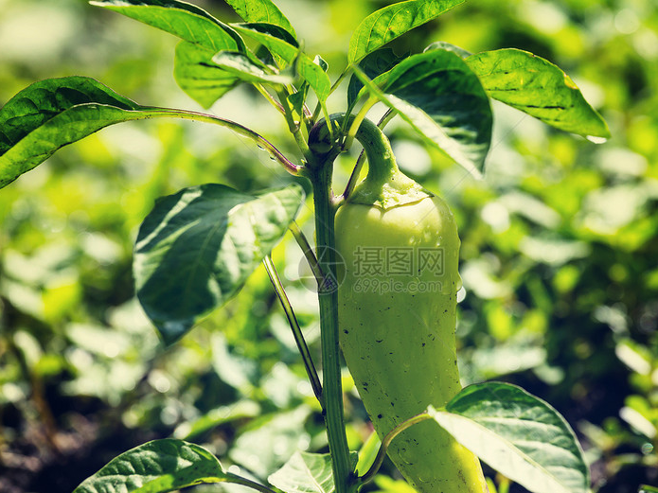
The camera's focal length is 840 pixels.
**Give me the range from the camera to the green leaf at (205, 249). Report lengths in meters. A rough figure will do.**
Around 0.24 meters.

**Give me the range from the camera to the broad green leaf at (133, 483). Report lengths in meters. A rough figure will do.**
Around 0.28 meters.

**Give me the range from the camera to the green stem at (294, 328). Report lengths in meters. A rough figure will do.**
Around 0.30 meters.

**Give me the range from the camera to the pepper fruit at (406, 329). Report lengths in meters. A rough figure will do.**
Around 0.28 meters.

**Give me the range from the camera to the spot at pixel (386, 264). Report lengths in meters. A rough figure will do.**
Around 0.28 meters.

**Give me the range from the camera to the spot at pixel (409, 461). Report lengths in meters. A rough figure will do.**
Around 0.30 meters.

